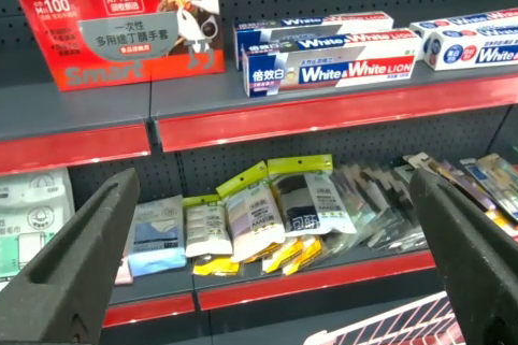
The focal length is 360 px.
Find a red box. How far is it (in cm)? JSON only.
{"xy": [113, 42], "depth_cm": 47.1}
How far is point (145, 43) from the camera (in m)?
0.48
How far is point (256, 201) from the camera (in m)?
0.80
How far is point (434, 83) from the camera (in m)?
0.48
